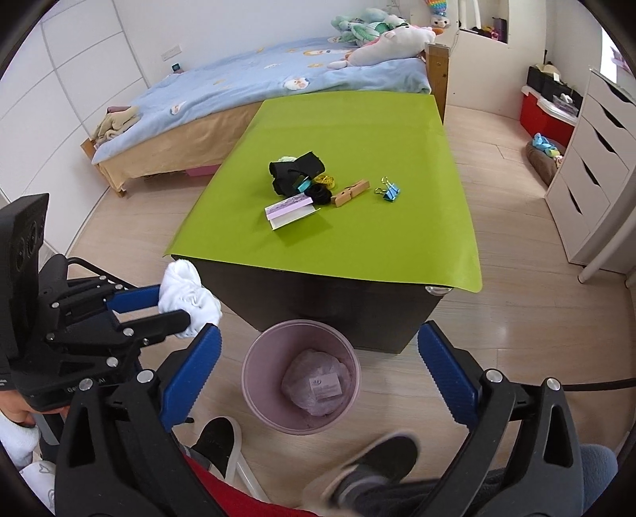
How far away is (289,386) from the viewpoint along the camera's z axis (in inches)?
20.67

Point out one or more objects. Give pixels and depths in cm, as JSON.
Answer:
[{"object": "small white box", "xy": [325, 388], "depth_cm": 50.5}, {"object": "bed", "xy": [239, 92], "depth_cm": 67.3}, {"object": "wooden clothespin", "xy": [350, 192], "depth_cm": 32.7}, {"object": "blue binder clip", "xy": [388, 192], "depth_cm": 31.8}, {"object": "pink trash bin", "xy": [260, 350], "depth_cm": 43.5}, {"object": "pink-and-white paper packet", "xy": [289, 211], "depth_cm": 31.6}]

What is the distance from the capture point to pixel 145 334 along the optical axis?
0.120m

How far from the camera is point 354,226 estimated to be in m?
0.307

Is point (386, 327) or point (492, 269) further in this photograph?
point (492, 269)

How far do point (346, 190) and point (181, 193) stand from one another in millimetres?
1132

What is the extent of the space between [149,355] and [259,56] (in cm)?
179.2

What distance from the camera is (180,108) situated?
0.732m

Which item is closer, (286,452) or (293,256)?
(293,256)

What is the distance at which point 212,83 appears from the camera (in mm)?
978

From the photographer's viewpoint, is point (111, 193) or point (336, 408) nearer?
point (336, 408)

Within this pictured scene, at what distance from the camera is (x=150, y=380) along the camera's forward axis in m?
0.061

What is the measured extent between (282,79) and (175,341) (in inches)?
37.05

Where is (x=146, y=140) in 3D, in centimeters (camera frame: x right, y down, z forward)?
(-81.4, -55.6, 84.8)

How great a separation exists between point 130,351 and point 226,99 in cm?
87.0

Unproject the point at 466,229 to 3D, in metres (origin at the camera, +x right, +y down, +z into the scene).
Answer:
(0.200, -0.037, 0.283)

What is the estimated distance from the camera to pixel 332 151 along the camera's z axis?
0.410 m

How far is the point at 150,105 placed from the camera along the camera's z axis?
1.061 meters
